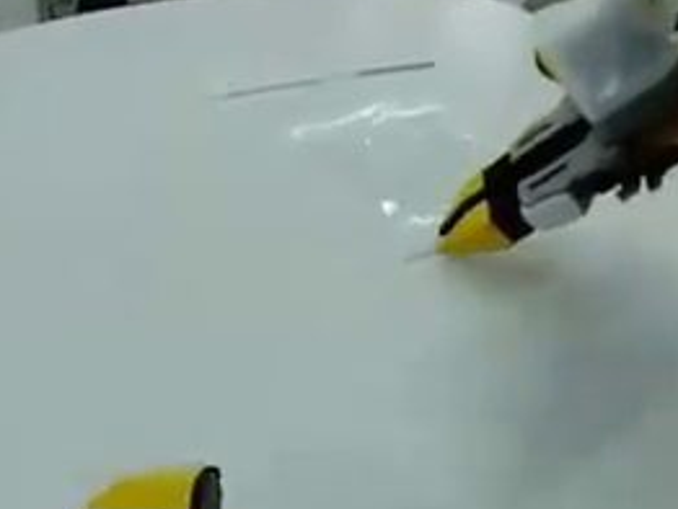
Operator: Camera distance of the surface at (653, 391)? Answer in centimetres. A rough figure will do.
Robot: 26 cm.
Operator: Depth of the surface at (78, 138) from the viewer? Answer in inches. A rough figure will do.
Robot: 20 in.
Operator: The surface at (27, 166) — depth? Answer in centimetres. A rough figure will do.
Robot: 46 cm.
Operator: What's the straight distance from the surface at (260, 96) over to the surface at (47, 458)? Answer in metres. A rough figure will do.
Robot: 0.45 m.
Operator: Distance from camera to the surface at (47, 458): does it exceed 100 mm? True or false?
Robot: True.
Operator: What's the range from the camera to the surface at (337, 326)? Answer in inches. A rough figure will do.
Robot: 12 in.
